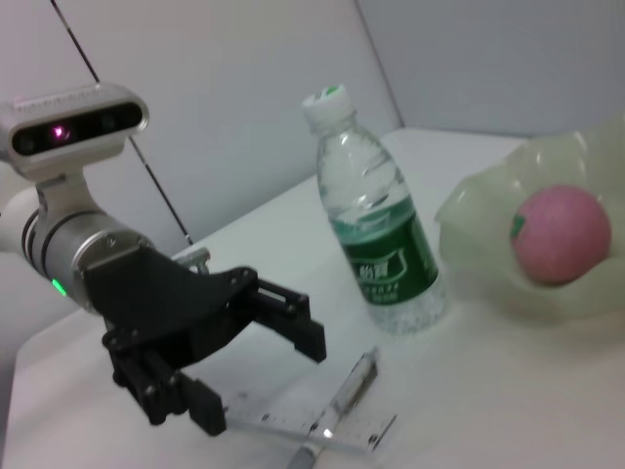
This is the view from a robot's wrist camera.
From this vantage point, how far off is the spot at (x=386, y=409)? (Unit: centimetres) Approximately 37.0 centimetres.
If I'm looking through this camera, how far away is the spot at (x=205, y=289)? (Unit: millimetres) Approximately 325 millimetres.
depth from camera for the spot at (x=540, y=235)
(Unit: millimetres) Approximately 387 millimetres.
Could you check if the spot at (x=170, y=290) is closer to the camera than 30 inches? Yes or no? Yes.
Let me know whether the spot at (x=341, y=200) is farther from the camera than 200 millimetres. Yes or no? Yes.
